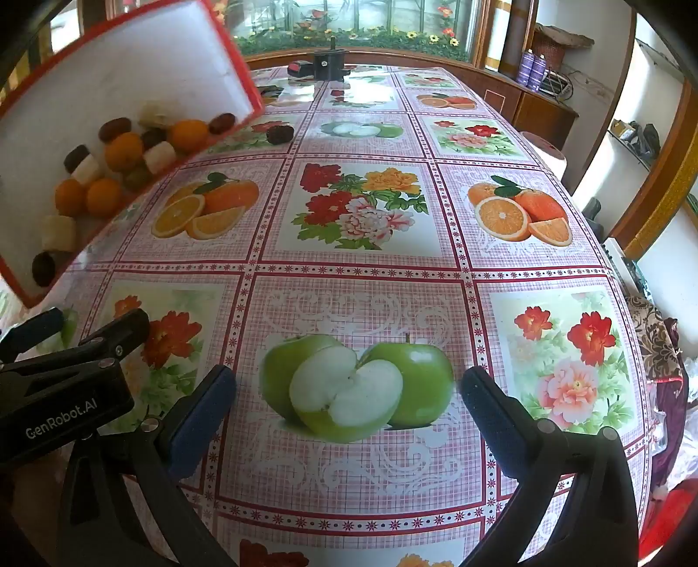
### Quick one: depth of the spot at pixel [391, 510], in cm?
7.8 centimetres

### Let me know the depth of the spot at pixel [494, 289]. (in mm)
131 millimetres

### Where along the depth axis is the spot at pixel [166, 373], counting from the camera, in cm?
10.8 centimetres

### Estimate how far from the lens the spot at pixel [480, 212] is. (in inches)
6.4 inches

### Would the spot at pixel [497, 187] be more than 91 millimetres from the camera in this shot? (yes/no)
yes

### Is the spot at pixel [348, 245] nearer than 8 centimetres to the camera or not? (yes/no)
no

